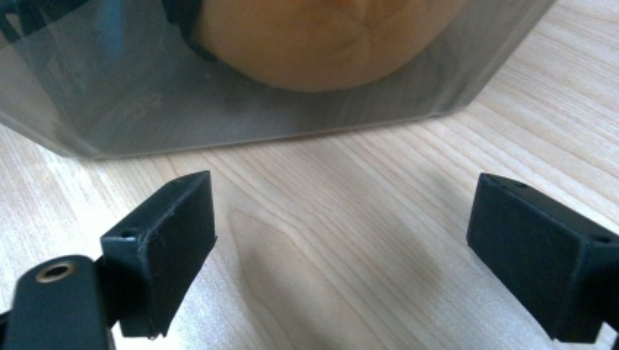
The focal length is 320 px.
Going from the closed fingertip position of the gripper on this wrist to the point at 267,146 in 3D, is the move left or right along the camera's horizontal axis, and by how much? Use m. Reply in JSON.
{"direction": "left", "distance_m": 0.027}

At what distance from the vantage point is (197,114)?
0.320 ft

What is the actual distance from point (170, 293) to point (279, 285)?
4.6cm

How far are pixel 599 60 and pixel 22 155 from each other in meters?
0.275

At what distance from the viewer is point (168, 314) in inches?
2.75

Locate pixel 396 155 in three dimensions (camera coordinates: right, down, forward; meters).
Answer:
(0.037, -0.008, 0.134)

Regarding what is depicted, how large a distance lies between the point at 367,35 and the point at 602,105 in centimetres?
12.8

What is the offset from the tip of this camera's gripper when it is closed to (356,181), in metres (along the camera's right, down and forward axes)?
(0.011, -0.004, 0.016)

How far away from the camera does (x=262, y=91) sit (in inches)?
4.32

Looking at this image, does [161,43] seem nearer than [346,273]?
Yes

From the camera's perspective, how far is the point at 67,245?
117 millimetres

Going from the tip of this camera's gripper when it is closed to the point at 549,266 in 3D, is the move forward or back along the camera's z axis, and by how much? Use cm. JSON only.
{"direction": "back", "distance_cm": 4.5}

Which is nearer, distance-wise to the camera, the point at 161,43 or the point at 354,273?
the point at 161,43

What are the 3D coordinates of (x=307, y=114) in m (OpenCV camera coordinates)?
(-0.001, -0.024, 0.125)

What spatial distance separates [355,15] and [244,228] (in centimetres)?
8.1

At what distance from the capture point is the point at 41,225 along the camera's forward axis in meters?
0.122

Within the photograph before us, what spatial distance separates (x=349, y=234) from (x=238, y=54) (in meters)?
0.072

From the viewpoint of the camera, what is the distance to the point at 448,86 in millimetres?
123

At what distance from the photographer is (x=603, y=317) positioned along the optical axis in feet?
0.206

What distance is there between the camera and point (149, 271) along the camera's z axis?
6.3 cm

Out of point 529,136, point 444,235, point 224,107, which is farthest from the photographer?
point 529,136

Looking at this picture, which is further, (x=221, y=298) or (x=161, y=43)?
(x=221, y=298)

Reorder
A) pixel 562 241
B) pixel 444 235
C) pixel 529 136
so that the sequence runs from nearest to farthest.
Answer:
pixel 562 241 → pixel 444 235 → pixel 529 136

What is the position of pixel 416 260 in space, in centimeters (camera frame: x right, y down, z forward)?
(3.8, 3.1, 11.3)

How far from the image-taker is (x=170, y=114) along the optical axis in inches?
3.77

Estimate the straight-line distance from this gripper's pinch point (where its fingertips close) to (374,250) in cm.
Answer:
2.6

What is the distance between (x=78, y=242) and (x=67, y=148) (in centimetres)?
3.7
